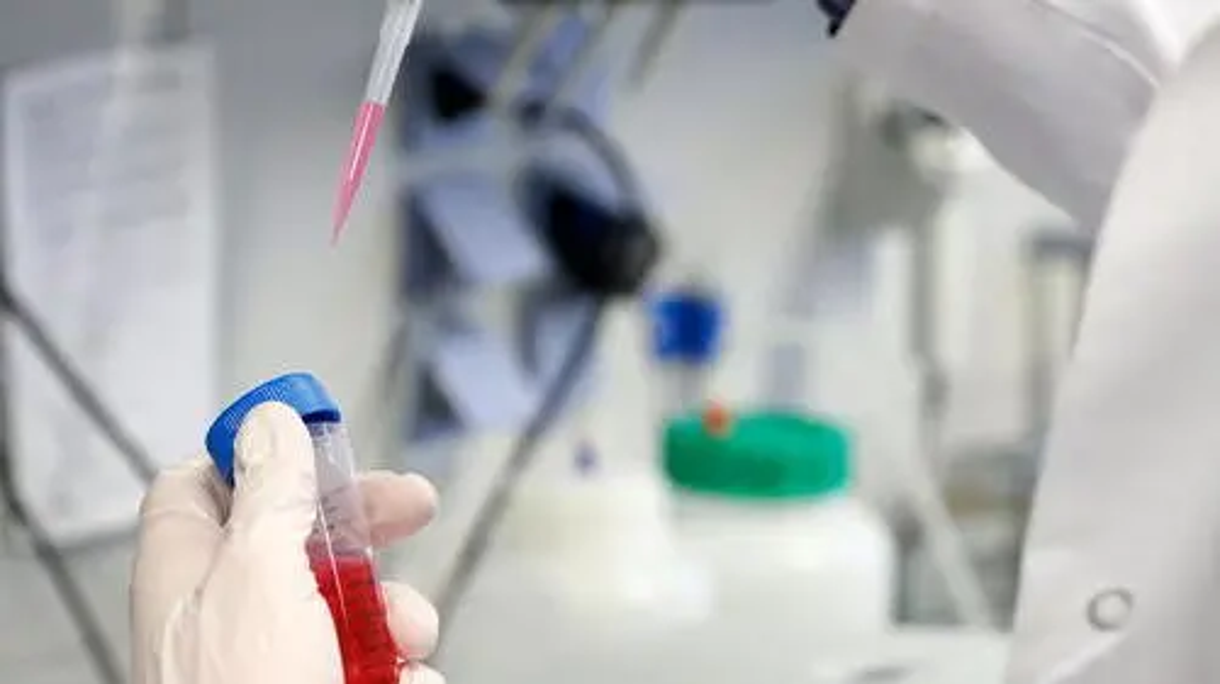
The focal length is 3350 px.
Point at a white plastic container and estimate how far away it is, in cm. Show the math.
Pixel: (778, 524)
Edges: (678, 419), (877, 629)
Apparent size = √((877 - 678)² + (629 - 419)²) = 289 px
Real size ≈ 16.0 cm
Distance from the camera = focal length · real size / apparent size = 3350 · 16.0 / 289 = 185.5 cm
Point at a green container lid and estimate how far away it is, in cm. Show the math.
Pixel: (758, 456)
Edges: (663, 451), (851, 458)
Apparent size = √((851 - 663)² + (458 - 451)²) = 188 px
Real size ≈ 10.5 cm
Distance from the camera = focal length · real size / apparent size = 3350 · 10.5 / 188 = 187.1 cm
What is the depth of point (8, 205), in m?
1.627
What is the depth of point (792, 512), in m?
1.855
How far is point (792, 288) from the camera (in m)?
2.119
